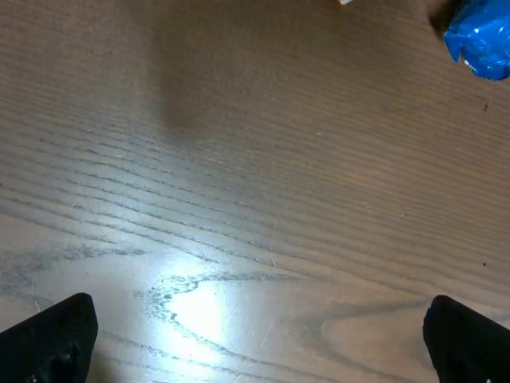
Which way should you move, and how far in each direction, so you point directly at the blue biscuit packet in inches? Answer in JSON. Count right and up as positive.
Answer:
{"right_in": 5.0, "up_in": 2.8}
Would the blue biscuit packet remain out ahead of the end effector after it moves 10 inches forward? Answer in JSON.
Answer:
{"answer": false}
